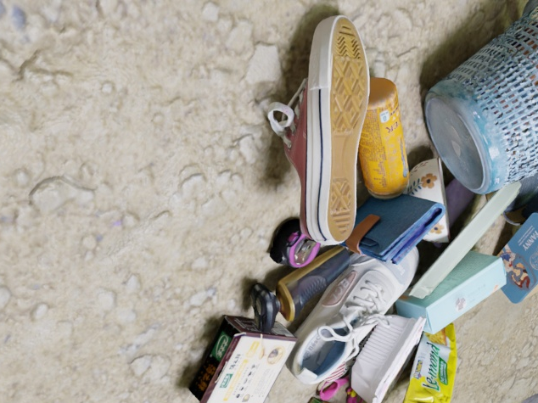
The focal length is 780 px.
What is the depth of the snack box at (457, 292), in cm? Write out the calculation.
Edge pixels: (407, 317), (499, 257)
True span across the view ≈ 17.1 cm
Apparent span = sqrt((499 - 407)^2 + (317 - 257)^2) = 110 px
Distance = focal length * true span / apparent span = 780 * 17.1 / 110 = 121.3 cm
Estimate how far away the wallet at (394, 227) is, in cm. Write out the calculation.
Edge pixels: (356, 215), (442, 215)
True span across the view ≈ 10.8 cm
Apparent span = 442 - 356 = 86 px
Distance = focal length * true span / apparent span = 780 * 10.8 / 86 = 98.0 cm
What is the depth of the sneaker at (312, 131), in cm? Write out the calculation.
Edge pixels: (338, 15), (313, 241)
True span across the view ≈ 24.6 cm
Apparent span = sqrt((338 - 313)^2 + (241 - 15)^2) = 227 px
Distance = focal length * true span / apparent span = 780 * 24.6 / 227 = 84.5 cm
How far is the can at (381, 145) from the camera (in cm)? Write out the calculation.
Edge pixels: (371, 77), (389, 198)
True span across the view ≈ 14.8 cm
Apparent span = sqrt((389 - 371)^2 + (198 - 77)^2) = 122 px
Distance = focal length * true span / apparent span = 780 * 14.8 / 122 = 94.6 cm
